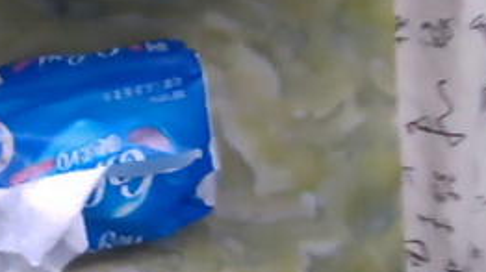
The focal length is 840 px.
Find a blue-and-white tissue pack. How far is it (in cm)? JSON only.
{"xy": [73, 160], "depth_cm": 41.6}
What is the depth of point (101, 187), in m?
0.422
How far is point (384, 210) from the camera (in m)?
0.508
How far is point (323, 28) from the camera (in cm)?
47.1
